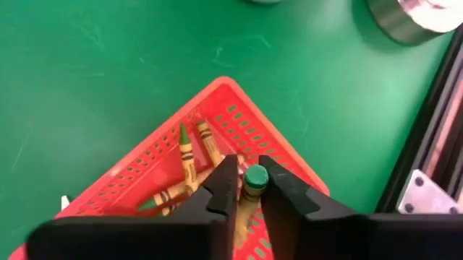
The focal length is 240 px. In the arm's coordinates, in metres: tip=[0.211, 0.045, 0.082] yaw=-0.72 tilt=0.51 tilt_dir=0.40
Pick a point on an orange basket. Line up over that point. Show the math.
Orange basket: at (145, 180)
Going straight down, the gripper lands at: (215, 160)
Gap right in the picture ≈ -0.056 m
Gap up in the picture ≈ -0.015 m
Picture right, in the arm's axes = (cos(yaw), sin(yaw)) = (cos(-0.72), sin(-0.72)) = (0.752, -0.659)
Picture up, in the arm's axes = (-sin(yaw), cos(yaw)) = (0.659, 0.752)
Move = gap right × picture right + gap up × picture up = -0.056 × (0.752, -0.659) + (-0.015) × (0.659, 0.752) = (-0.052, 0.026) m
Target = tip + move = (0.211, 0.045) + (-0.052, 0.026) = (0.159, 0.071) m
Distance to move = √((-0.052)² + 0.026²) = 0.058 m
Lined up before moving (within 0.02 m)? 0.058 ≥ 0.02, so no
